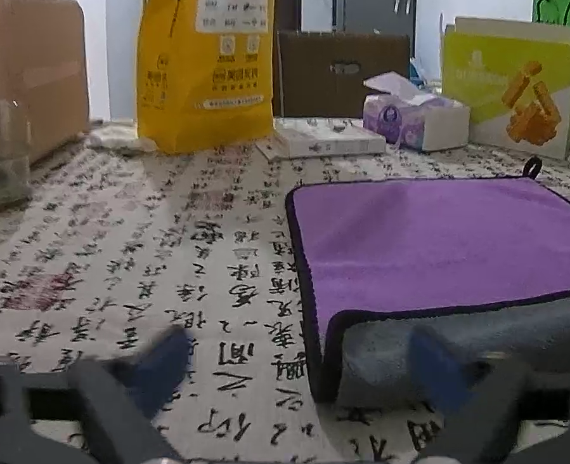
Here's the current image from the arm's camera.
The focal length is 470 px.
In camera coordinates, pixel column 456, row 318 has a depth of 23.1 cm.
The distance between the lens and pixel column 108, row 108 is 269.8 cm.
When pixel column 200, row 297 and pixel column 350, row 80 are compared by distance to the camera, the closer is pixel column 200, row 297.
Relative to the camera, pixel column 290, row 273 sits at a depth of 30.8 cm.
